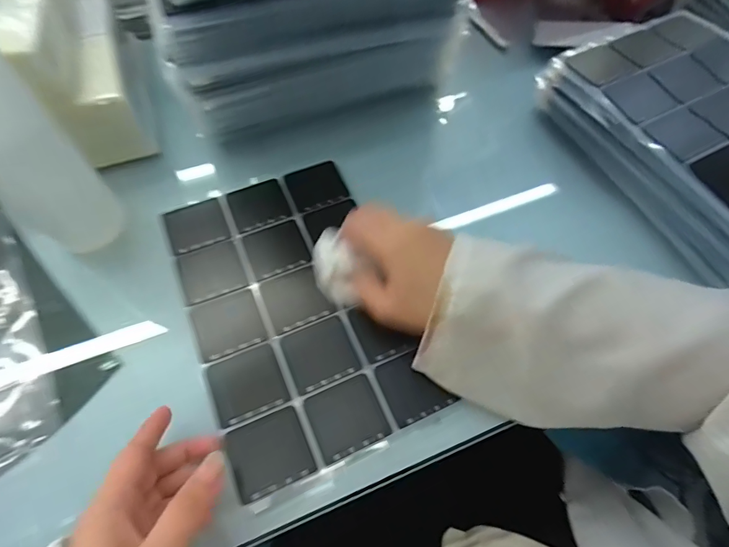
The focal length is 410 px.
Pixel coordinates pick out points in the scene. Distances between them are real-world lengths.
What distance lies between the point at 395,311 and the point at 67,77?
1.090ft

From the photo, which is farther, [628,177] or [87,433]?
[628,177]

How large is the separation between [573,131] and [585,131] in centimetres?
1.5

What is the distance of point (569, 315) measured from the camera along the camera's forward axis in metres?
0.27

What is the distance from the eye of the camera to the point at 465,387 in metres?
0.30

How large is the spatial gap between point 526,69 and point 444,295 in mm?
403

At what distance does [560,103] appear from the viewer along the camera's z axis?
429mm

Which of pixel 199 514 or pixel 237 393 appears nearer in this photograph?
pixel 199 514

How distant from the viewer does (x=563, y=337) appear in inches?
10.77

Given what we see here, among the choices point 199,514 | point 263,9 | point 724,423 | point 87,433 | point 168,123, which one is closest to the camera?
point 199,514

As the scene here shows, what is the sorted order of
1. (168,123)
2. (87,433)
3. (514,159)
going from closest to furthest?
(87,433), (168,123), (514,159)

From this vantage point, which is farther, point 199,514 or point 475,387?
point 475,387

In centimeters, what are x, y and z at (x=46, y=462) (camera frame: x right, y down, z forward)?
(-21.7, 12.9, 28.2)

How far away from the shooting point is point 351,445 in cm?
29.9

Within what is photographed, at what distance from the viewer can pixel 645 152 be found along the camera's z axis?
365mm

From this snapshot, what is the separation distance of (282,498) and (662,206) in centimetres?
39.5

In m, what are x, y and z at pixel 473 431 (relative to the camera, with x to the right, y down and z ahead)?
(0.082, 0.118, 0.308)

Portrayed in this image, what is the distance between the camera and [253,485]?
280mm

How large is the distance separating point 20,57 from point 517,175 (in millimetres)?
603

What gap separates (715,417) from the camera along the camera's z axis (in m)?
0.26

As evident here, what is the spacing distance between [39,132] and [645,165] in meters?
0.48

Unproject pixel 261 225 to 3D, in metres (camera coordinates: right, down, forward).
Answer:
(-0.096, -0.045, 0.384)

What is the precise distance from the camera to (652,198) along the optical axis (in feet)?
1.23
